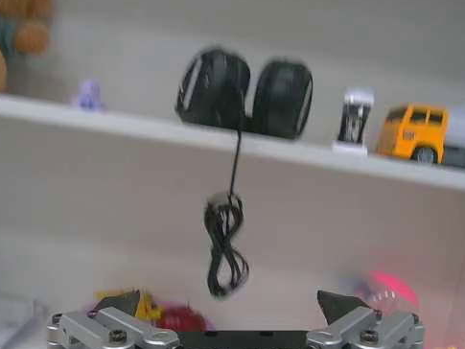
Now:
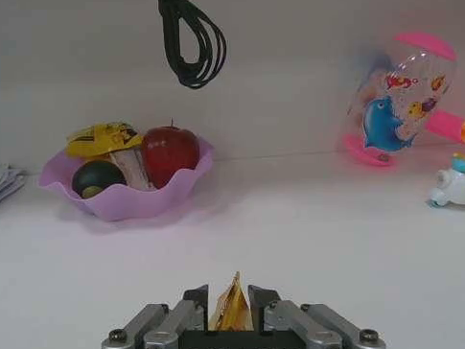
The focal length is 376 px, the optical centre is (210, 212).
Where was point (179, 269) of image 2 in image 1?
out of view
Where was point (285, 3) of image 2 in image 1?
[293, 229]
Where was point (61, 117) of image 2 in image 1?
[95, 272]
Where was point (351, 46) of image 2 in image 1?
[339, 270]
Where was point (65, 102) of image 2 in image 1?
[102, 262]
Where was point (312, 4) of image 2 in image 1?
[312, 234]
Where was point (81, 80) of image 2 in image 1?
[121, 248]
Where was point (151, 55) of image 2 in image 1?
[182, 243]
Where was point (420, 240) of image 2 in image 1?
out of view
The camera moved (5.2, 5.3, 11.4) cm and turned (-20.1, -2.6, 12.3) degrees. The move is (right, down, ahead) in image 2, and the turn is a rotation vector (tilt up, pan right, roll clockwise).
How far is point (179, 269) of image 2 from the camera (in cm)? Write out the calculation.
In image 1: out of view, so can't triangulate
Estimated depth ≈ 35.6 cm
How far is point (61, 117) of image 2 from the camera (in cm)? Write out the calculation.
In image 1: (95, 272)
Lens distortion: small
With the camera's turn undone = (95, 272) rotated by (20.1, 2.6, -12.3) degrees = (115, 161)
Disparity in x = 115 − 61 = 54 px
Pixels from centre = 115 − 210 = -95 px
Depth = (focal length × move right − pixels from centre × move ahead) ÷ disparity = (376 × 5.2 − (-95) × 11.4) ÷ 54 = (1955.2 − (-1083)) ÷ 54 = 3038.2 ÷ 54 = 56.3 cm
